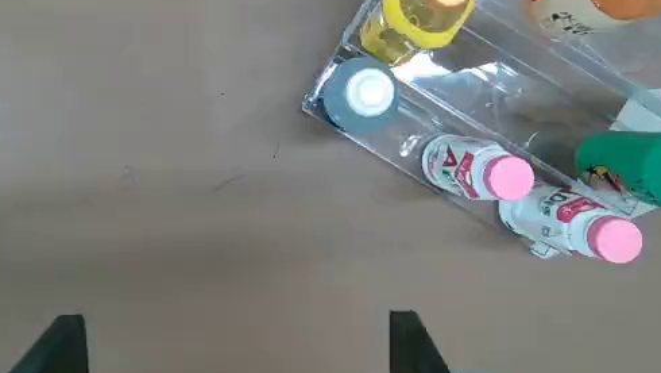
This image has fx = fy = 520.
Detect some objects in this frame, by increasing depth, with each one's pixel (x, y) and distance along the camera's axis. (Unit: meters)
bottle with blue-gray cap: [360, 95]; 0.433 m
white bottle with pink cap: [471, 168]; 0.491 m
white bottle with pink cap: [556, 220]; 0.508 m

